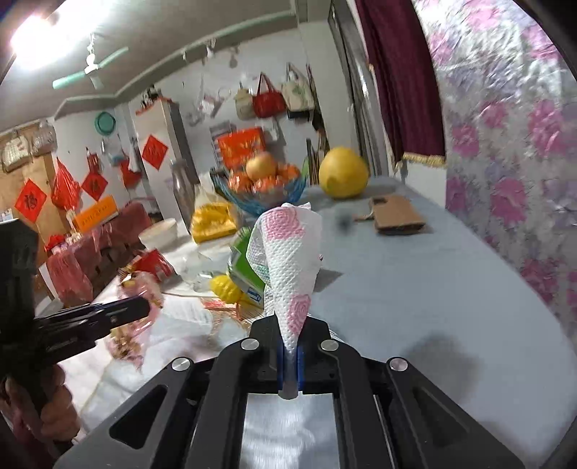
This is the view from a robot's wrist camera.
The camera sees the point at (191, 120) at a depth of 85 inches.
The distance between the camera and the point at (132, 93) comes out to 70 inches.
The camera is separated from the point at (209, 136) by 89 inches.
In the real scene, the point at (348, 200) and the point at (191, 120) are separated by 99 inches, point to point.
